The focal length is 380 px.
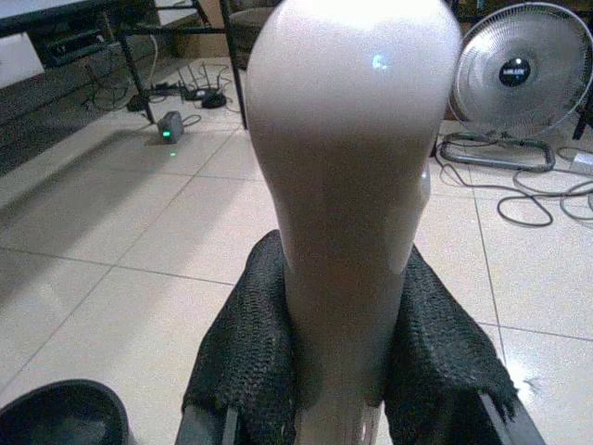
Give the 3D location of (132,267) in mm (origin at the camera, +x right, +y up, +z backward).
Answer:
(-481, -126, -1079)

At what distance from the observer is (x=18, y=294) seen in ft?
3.397

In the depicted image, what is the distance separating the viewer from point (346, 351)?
6.3 centimetres

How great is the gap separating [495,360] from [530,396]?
32.91 inches

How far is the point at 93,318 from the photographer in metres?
0.946

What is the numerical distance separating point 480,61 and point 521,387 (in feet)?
3.336

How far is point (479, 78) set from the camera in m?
1.269

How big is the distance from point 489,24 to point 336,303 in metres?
1.489

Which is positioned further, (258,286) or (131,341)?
(131,341)

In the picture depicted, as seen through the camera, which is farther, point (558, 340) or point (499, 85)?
point (499, 85)

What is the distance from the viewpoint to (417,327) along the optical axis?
60 millimetres

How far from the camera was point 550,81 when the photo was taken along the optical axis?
119.7 centimetres

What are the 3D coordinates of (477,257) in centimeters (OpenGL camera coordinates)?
(46.6, -9.0, -100.0)

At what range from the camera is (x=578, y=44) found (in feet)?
3.760

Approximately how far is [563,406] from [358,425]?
2.759 feet

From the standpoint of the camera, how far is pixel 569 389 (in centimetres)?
73.0

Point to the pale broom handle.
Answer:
(348, 185)

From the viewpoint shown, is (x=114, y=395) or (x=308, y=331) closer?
(x=308, y=331)
